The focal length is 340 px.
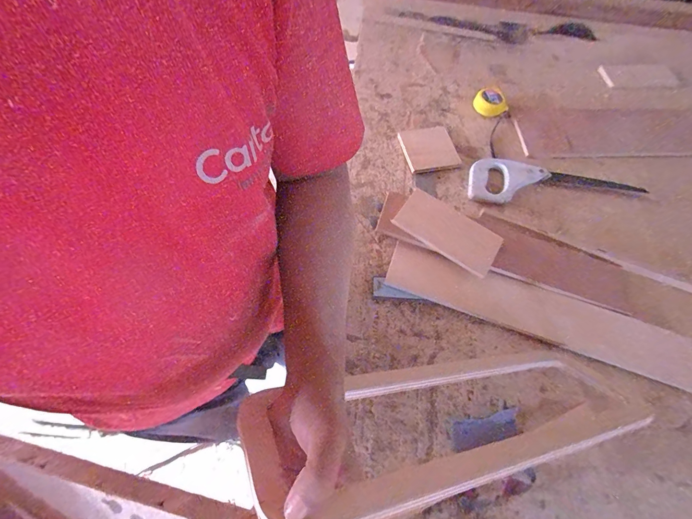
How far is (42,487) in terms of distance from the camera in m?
0.242

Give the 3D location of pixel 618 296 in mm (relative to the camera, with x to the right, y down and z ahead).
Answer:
(429, 58, 533)

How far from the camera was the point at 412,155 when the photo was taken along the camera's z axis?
677 millimetres

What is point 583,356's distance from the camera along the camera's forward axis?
1.654 feet

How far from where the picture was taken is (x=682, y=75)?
0.659m

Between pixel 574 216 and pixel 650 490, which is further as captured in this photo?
pixel 574 216

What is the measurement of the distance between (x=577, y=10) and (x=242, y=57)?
91.5cm

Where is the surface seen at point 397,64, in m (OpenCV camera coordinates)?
(0.120, -0.459, 0.795)

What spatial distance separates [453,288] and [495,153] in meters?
0.320

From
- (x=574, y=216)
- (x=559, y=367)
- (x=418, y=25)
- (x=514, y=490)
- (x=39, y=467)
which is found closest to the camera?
(x=39, y=467)

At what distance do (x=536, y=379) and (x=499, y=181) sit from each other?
353mm

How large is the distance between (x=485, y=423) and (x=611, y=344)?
22.6 cm

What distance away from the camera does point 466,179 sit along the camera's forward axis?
2.148ft

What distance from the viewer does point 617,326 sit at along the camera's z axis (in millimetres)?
521

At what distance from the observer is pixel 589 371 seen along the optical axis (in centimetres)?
49.2

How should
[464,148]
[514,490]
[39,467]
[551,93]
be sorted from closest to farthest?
[39,467]
[514,490]
[464,148]
[551,93]

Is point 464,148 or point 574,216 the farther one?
point 464,148

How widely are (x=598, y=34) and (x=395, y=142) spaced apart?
1.769 ft

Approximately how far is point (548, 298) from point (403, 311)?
0.233 metres

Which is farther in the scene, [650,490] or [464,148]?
[464,148]

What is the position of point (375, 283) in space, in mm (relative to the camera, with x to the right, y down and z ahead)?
(50, 40, 564)

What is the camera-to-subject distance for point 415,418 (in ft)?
1.588

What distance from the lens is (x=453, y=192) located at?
653 mm
